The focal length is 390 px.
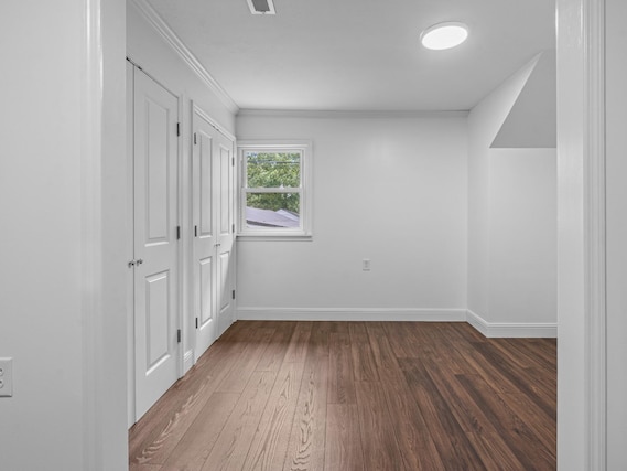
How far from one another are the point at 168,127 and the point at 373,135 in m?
2.57

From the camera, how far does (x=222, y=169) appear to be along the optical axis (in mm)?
4060

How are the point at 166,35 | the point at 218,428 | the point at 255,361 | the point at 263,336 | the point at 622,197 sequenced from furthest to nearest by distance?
the point at 263,336 → the point at 255,361 → the point at 166,35 → the point at 218,428 → the point at 622,197

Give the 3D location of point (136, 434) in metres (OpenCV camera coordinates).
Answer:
(-0.96, 1.08, 2.18)

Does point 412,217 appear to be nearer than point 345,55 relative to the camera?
No

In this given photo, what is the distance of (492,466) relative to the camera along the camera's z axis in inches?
71.7

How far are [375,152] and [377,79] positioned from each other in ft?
3.78

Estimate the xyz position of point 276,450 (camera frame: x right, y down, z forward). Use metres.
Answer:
(-0.19, 1.09, 1.99)

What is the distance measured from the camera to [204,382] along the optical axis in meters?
2.89

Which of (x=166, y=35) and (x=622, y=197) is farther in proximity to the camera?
(x=166, y=35)

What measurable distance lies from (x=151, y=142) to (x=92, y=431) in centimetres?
183

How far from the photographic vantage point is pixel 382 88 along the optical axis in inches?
148

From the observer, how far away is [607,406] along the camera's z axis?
1.00 m

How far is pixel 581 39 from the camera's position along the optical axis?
3.31ft

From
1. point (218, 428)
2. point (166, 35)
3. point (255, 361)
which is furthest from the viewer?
point (255, 361)

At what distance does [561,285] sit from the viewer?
1.10 m

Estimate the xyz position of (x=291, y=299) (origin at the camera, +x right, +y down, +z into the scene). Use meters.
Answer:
(-0.26, 0.76, 4.67)

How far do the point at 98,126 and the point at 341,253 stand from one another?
373 cm

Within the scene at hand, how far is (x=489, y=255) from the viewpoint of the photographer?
3907 millimetres

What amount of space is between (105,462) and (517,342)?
372 cm

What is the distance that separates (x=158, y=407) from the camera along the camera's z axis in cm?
249

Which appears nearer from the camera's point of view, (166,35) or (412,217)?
(166,35)

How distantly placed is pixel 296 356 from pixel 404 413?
50.6 inches
